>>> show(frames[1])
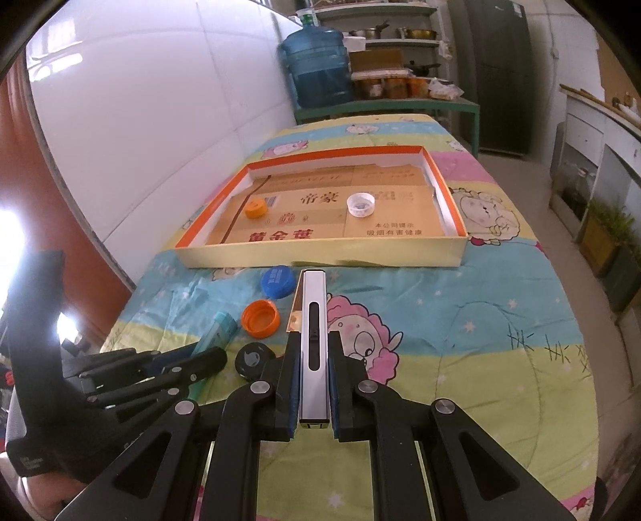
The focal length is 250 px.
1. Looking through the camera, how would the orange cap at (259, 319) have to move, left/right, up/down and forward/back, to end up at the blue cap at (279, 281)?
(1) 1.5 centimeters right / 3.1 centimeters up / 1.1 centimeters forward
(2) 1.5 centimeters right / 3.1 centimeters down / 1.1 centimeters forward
(1) 1.5 centimeters right / 3.1 centimeters up / 1.1 centimeters forward
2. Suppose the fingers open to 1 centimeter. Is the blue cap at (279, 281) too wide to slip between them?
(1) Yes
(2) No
(1) Yes
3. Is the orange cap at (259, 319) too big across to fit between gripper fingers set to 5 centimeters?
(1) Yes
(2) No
(2) No
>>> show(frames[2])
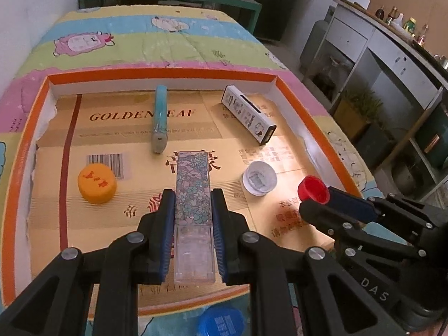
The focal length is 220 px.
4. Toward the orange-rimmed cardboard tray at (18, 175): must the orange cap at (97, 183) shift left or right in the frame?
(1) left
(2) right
(1) left
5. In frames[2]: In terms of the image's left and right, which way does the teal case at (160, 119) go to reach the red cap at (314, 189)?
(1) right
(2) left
(1) right
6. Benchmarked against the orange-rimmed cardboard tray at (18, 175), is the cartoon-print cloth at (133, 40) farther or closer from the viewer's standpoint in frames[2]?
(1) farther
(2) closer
(1) farther
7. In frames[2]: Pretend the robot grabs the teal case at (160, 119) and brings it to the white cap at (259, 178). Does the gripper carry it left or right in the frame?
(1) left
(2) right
(2) right
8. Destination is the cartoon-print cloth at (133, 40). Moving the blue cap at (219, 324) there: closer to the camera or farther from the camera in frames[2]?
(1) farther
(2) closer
(1) farther
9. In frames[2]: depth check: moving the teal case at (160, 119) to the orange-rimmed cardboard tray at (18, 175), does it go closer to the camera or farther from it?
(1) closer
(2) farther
(1) closer
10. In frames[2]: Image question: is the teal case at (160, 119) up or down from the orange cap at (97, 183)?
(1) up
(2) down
(1) up
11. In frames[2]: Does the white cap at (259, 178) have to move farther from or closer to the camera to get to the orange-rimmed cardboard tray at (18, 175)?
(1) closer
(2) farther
(1) closer
